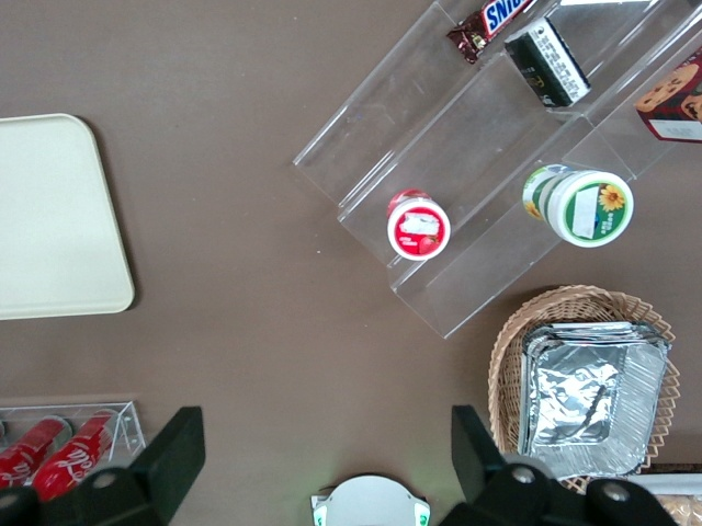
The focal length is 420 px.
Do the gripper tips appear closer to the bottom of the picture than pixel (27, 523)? no
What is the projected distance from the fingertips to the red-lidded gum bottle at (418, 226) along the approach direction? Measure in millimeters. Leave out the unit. 225
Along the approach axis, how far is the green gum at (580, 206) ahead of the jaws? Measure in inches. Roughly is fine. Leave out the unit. 6
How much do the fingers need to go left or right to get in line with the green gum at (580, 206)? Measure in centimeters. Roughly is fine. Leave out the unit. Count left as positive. -17
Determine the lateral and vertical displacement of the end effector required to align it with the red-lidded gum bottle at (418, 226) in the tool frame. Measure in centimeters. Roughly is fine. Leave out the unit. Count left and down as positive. [-6, -6]
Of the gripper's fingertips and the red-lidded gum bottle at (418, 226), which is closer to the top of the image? the red-lidded gum bottle at (418, 226)
